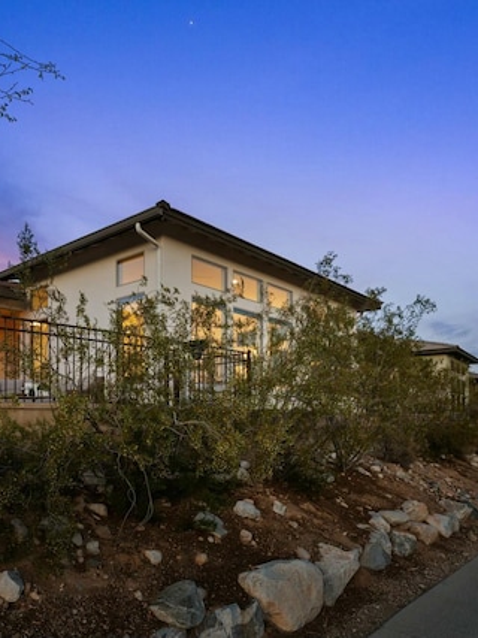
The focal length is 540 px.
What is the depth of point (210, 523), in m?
4.70
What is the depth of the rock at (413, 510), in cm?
685.2
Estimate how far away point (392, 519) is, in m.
6.48
